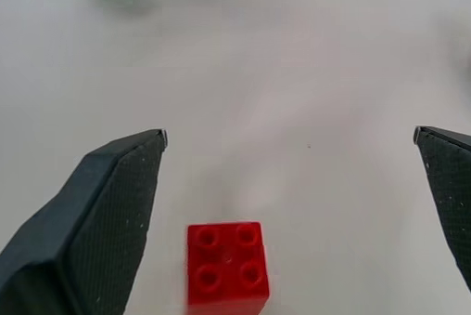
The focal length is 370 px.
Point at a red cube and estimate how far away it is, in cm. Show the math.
Position in the image: (228, 292)
Opposite edges: (187, 276), (267, 276)
Size in pixels = 267 - 187 = 80 px
Physical size ≈ 2.9 cm
Distance from the camera = focal length * physical size / size in pixels = 370 * 2.9 / 80 = 13.4 cm
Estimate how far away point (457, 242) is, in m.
0.082
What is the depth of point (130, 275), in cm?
7.6
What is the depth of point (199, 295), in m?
0.128
